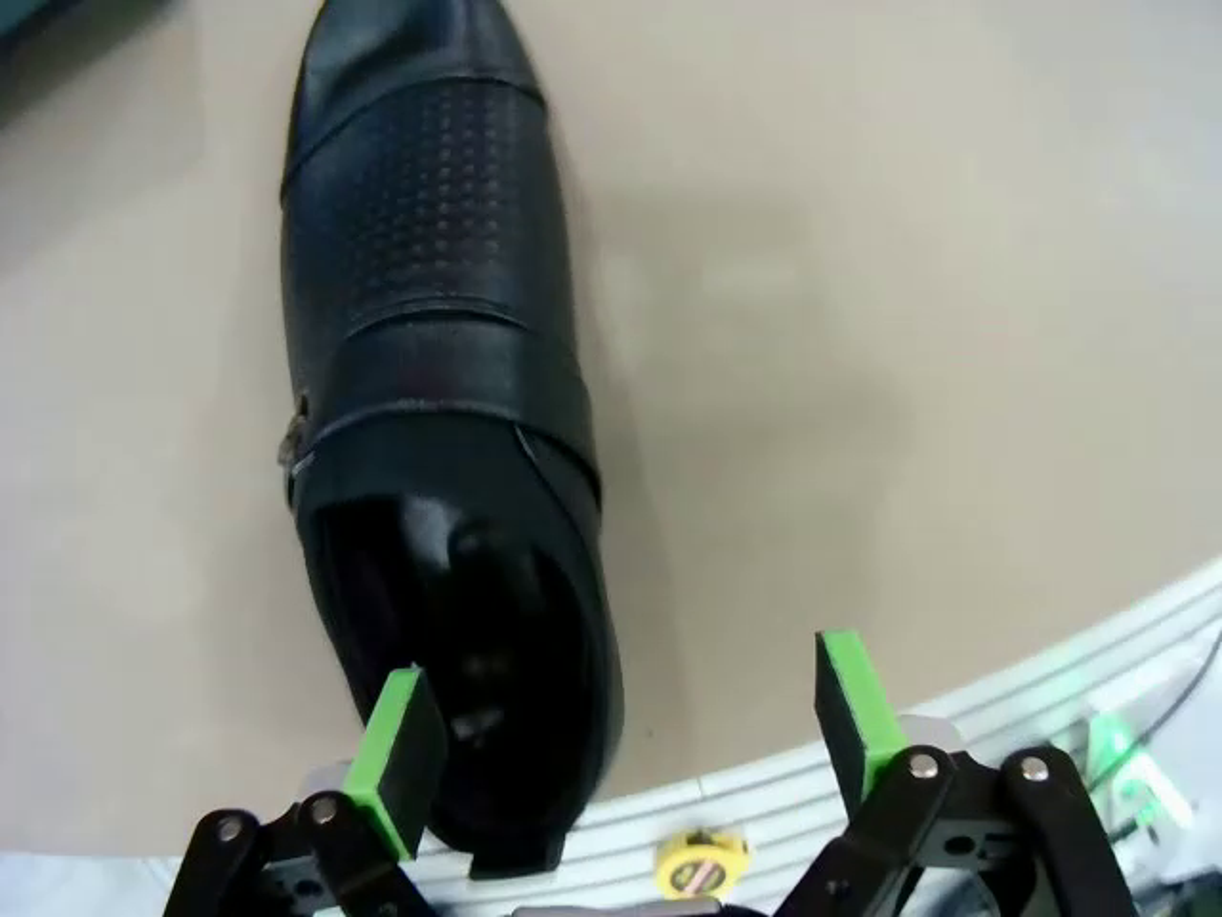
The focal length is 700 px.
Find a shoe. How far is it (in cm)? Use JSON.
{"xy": [442, 383], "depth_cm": 14.1}
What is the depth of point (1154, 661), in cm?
41.8
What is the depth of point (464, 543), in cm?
14.5
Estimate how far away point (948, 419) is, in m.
0.229
